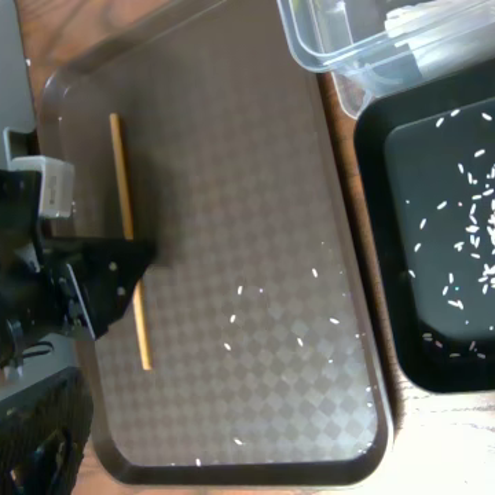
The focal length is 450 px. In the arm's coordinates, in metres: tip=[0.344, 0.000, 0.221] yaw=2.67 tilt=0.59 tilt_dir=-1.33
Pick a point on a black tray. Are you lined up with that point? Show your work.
Black tray: at (409, 156)
Where the gripper would land: (443, 299)
Gap right in the image ≈ -0.023 m
Gap up in the image ≈ 0.100 m
Image right, in the arm's axes = (cos(yaw), sin(yaw)) = (cos(2.67), sin(2.67)) = (-0.891, 0.454)
Image up, in the arm's axes = (-sin(yaw), cos(yaw)) = (-0.454, -0.891)
Move = gap right × image right + gap up × image up = -0.023 × (-0.891, 0.454) + 0.100 × (-0.454, -0.891) = (-0.025, -0.100) m
New position = tip + move = (0.344, 0.000) + (-0.025, -0.100) = (0.319, -0.100) m
Length of the move = √((-0.025)² + (-0.100)²) = 0.103 m
Lined up (within 0.02 m)? 0.103 ≥ 0.02, so no
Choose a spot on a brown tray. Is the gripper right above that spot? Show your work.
Brown tray: at (256, 410)
Where the gripper would land: (443, 299)
Gap right in the image ≈ -0.146 m
Gap up in the image ≈ -0.098 m
Image right, in the arm's axes = (cos(yaw), sin(yaw)) = (cos(2.67), sin(2.67)) = (-0.891, 0.454)
Image up, in the arm's axes = (-sin(yaw), cos(yaw)) = (-0.454, -0.891)
Move = gap right × image right + gap up × image up = -0.146 × (-0.891, 0.454) + (-0.098) × (-0.454, -0.891) = (0.175, 0.021) m
New position = tip + move = (0.344, 0.000) + (0.175, 0.021) = (0.519, 0.021) m
Length of the move = √(0.175² + 0.021²) = 0.176 m
Lined up (within 0.02 m)? 0.176 ≥ 0.02, so no
